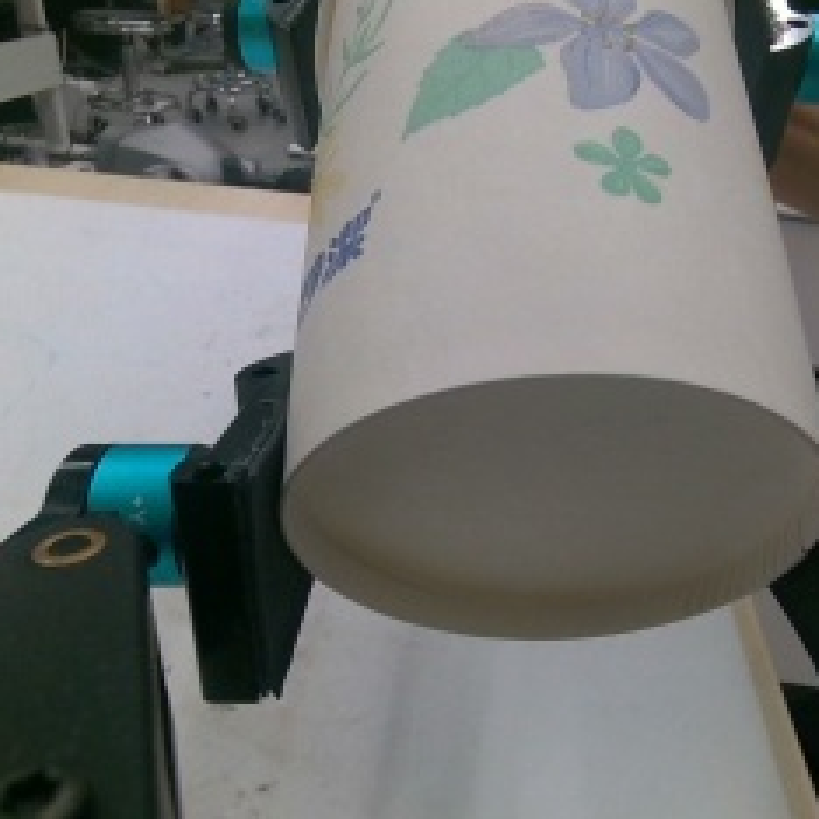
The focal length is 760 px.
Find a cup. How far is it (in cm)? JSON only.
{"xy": [561, 295], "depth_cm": 6.5}
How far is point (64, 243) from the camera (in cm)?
48.1
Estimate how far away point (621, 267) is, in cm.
6.7
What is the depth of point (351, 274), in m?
0.07
